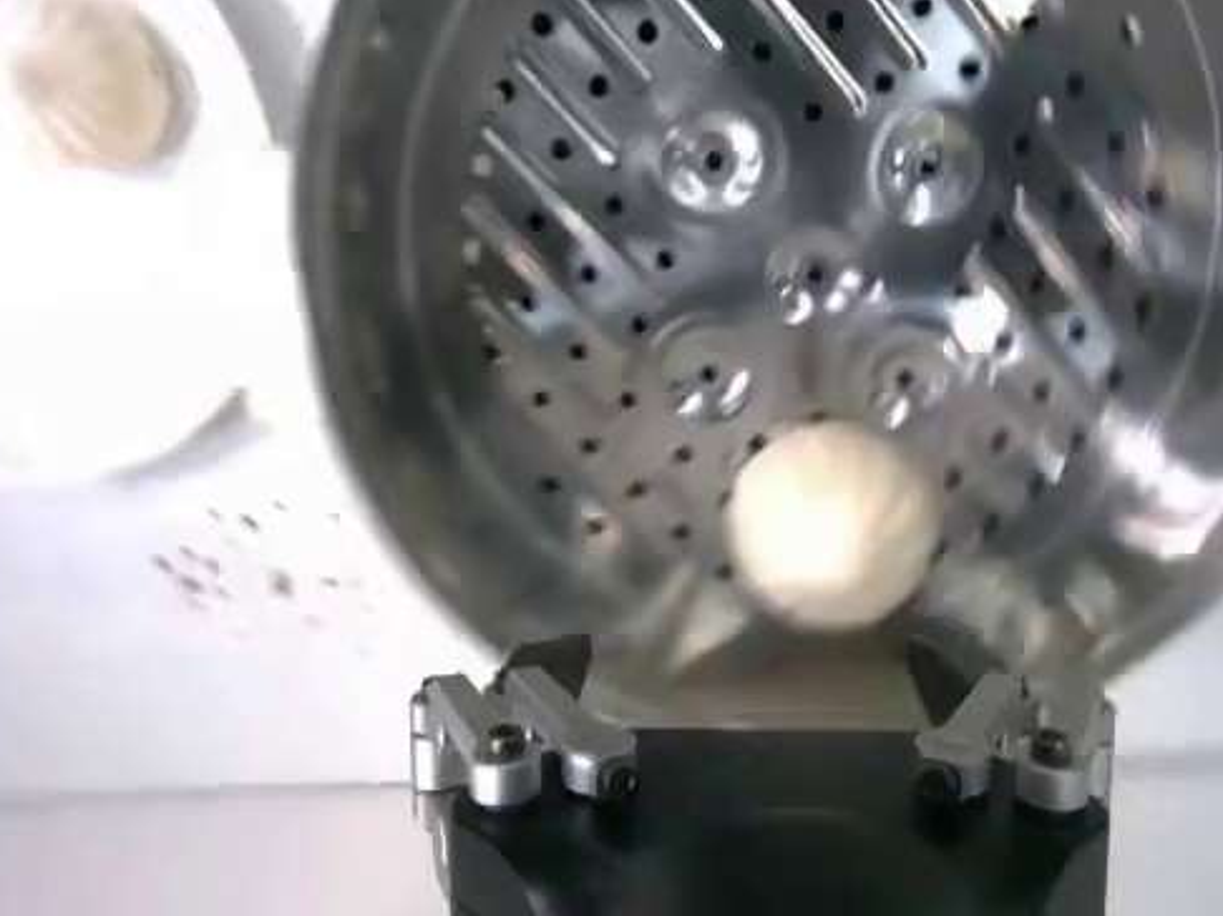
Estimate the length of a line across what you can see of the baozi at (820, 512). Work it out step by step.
Real size ~ 7.6 cm
Edges: (764, 450), (902, 603)
Size in the image = sqrt((902 - 764)**2 + (603 - 450)**2) = 206 px
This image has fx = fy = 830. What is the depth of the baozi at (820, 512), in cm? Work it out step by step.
Depth = focal length * real size / size in the image = 830 * 7.6 / 206 = 30.6 cm
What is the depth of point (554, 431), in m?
0.315
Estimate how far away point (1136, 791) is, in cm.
49.7
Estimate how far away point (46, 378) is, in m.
0.436
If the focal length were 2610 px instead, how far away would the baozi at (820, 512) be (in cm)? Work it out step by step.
Depth = focal length * real size / size in the image = 2610 * 7.6 / 206 = 96.3 cm
